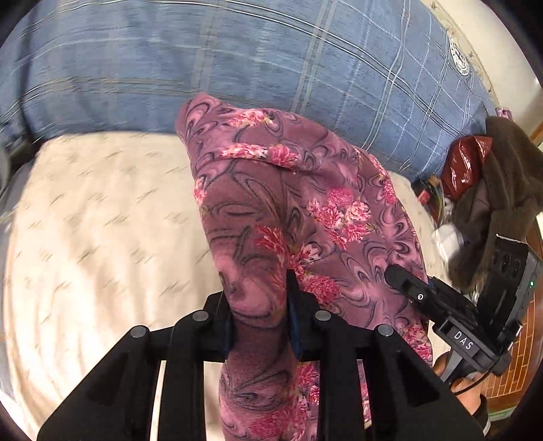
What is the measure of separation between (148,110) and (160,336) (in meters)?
0.350

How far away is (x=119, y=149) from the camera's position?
27.0cm

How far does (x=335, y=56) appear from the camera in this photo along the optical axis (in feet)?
0.845

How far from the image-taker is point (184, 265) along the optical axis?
0.751 ft

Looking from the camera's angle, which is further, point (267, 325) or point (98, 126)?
point (98, 126)

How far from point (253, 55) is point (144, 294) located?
36.8cm

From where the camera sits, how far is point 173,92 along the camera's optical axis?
264 mm

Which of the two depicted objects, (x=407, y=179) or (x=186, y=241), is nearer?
(x=186, y=241)

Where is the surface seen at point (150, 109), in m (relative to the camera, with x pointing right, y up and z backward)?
(-0.194, 0.193, -0.274)

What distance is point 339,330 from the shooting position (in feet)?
0.220

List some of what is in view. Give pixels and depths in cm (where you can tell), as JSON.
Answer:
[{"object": "red plastic bag", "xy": [465, 163]}, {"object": "blue plaid quilt", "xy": [238, 58], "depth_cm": 24.7}, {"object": "purple floral cloth", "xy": [292, 210]}, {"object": "brown furry garment", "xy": [502, 190]}, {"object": "cream bedsheet", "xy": [102, 221], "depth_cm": 21.5}]

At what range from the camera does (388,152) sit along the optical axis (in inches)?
15.81

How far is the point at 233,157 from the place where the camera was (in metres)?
0.133

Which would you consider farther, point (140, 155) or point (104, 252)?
point (140, 155)

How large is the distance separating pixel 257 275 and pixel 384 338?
6.4 cm

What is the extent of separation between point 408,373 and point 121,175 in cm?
35.9

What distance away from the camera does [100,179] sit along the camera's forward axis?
23.9 cm

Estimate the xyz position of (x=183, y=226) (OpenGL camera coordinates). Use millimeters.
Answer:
(-103, -3, -249)
